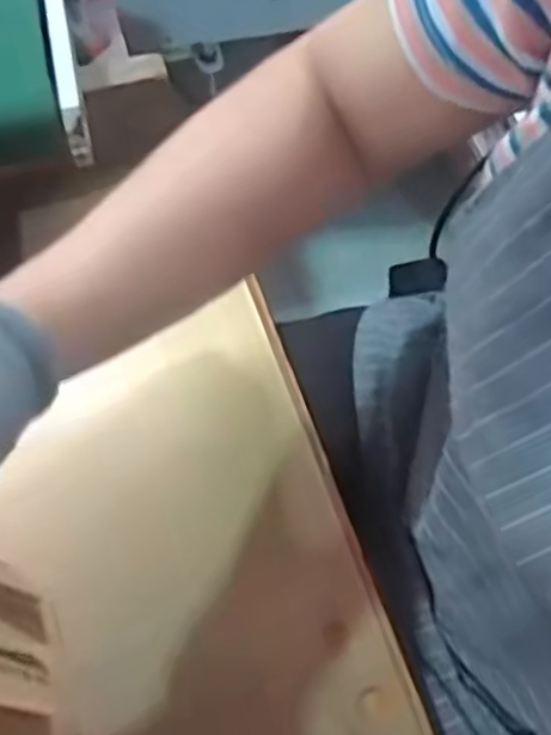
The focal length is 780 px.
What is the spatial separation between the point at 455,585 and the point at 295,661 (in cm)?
9.0

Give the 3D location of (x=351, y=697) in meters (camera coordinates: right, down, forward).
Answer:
(0.040, 0.161, 0.432)

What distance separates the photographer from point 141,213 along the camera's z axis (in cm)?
32.5

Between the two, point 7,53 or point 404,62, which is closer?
point 404,62

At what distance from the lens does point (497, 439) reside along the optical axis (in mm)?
288

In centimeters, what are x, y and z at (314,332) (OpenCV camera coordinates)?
(2.8, -2.6, 55.8)

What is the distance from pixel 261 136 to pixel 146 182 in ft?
0.178

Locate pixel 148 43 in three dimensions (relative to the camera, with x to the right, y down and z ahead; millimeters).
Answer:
(-178, -449, 1035)

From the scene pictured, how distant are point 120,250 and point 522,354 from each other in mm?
162

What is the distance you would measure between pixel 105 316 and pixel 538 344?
166 millimetres

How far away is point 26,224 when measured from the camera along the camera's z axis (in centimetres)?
52.8

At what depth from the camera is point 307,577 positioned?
45.1cm

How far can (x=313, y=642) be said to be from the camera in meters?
0.440

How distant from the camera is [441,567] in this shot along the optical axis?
0.434 metres

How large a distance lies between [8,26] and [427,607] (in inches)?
32.05

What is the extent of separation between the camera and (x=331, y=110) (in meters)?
0.344

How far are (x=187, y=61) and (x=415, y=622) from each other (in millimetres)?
863

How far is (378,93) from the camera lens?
343 mm

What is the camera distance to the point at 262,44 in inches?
44.15
